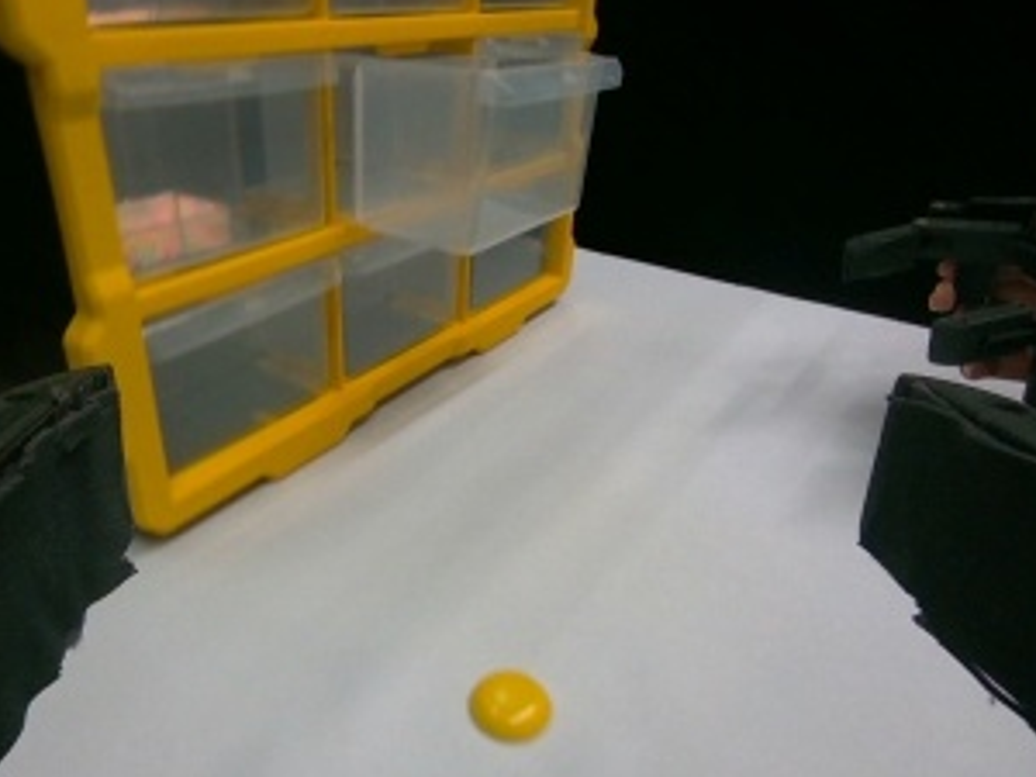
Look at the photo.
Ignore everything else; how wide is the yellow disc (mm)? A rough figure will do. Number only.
29

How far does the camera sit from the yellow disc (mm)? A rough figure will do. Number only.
269

